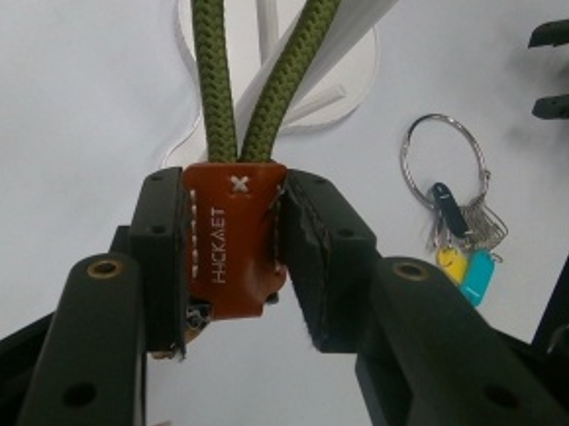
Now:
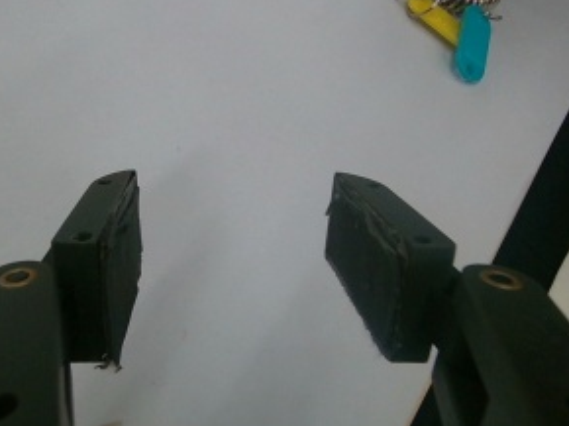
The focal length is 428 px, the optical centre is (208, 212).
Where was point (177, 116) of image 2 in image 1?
[299, 387]
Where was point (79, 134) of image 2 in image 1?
[244, 415]
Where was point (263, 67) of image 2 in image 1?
hidden
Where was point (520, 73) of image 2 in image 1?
[509, 296]
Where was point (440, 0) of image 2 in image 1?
[461, 248]
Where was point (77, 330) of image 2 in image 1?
on the gripper
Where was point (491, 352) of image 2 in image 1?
on the gripper
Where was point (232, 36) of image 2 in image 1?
hidden
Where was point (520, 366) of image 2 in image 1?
on the gripper
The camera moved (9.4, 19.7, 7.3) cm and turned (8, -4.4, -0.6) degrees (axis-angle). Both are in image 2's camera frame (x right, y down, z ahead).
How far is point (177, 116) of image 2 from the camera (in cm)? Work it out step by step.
Same point in image 1: (299, 387)
Lens distortion: small
With the camera's turn undone = (299, 387) rotated by (-8, 4.4, 0.6) degrees = (340, 467)
Parallax in y = 467 − 116 = 351 px
Pixels from centre = 467 − 212 = 255 px
Depth = (focal length × move down − pixels from centre × move ahead) ÷ parallax = (428 × 19.7 − 255 × 7.3) ÷ 351 = (8431.6 − 1861.5) ÷ 351 = 6570.1 ÷ 351 = 18.7 cm
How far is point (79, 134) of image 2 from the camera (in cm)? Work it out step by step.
Same point in image 1: (244, 415)
Lens distortion: small
With the camera's turn undone = (244, 415) rotated by (-8, 4.4, 0.6) degrees = (279, 497)
Parallax in y = 497 − 134 = 363 px
Pixels from centre = 497 − 212 = 285 px
Depth = (focal length × move down − pixels from centre × move ahead) ÷ parallax = (428 × 19.7 − 285 × 7.3) ÷ 363 = (8431.6 − 2080.5) ÷ 363 = 6351.1 ÷ 363 = 17.5 cm
